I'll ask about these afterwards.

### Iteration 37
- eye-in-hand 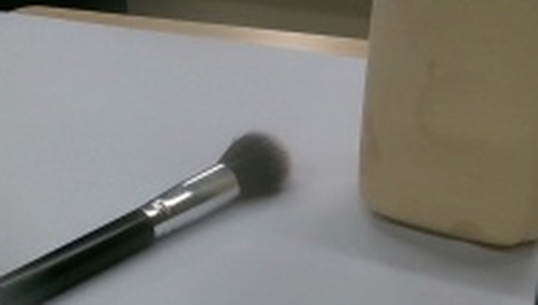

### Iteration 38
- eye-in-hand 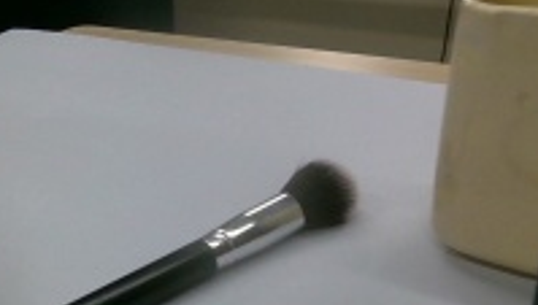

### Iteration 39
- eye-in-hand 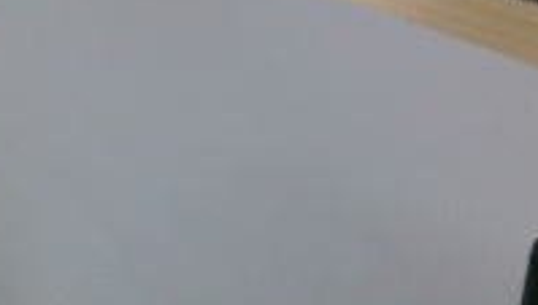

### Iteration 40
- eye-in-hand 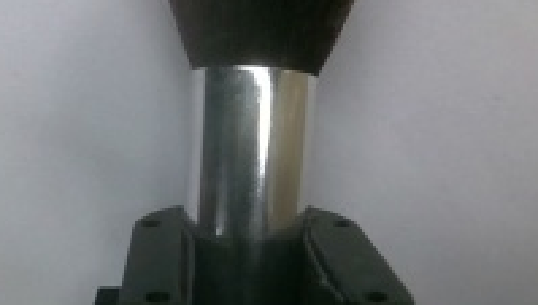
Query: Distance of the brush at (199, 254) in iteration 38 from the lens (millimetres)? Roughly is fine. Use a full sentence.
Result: The depth of the brush at (199, 254) in iteration 38 is 252 mm.
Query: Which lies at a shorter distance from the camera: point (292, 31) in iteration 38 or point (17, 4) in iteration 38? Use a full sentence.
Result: For point (292, 31) in iteration 38 versus point (17, 4) in iteration 38, closer to the camera is point (17, 4) in iteration 38.
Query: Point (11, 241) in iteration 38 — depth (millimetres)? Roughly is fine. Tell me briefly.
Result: Point (11, 241) in iteration 38 is at a depth of 289 mm.
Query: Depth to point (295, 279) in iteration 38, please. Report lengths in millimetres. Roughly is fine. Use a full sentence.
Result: From where the picture was taken, point (295, 279) in iteration 38 is about 257 mm away.
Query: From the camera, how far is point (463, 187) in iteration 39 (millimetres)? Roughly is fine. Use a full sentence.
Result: The photo places point (463, 187) in iteration 39 at a depth of 263 mm.
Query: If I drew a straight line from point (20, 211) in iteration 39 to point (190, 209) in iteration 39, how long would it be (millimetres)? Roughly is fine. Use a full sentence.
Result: In the real scene, point (20, 211) in iteration 39 and point (190, 209) in iteration 39 are separated by 74 mm, point to point.
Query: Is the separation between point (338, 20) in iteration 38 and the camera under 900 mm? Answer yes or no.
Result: no
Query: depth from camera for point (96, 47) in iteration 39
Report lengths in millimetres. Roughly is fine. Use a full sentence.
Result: Seen from the camera, point (96, 47) in iteration 39 lies at a depth of 334 mm.
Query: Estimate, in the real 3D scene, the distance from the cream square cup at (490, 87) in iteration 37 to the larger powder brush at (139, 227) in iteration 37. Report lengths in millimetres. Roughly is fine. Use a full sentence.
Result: A string stretched from the cream square cup at (490, 87) in iteration 37 to the larger powder brush at (139, 227) in iteration 37 would measure 151 mm.
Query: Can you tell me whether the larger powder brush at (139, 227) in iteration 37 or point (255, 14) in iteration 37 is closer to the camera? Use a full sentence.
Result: Between the larger powder brush at (139, 227) in iteration 37 and point (255, 14) in iteration 37, the one more in the foreground is the larger powder brush at (139, 227) in iteration 37.
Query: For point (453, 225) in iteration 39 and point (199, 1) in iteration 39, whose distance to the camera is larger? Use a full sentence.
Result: Comparing point (453, 225) in iteration 39 with point (199, 1) in iteration 39, the object at greater depth is point (199, 1) in iteration 39.
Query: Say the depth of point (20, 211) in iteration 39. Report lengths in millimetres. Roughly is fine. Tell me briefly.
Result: Point (20, 211) in iteration 39 is at a depth of 241 mm.
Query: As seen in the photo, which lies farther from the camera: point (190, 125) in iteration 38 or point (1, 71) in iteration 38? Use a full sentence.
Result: Out of point (190, 125) in iteration 38 and point (1, 71) in iteration 38, the one further from the camera is point (1, 71) in iteration 38.
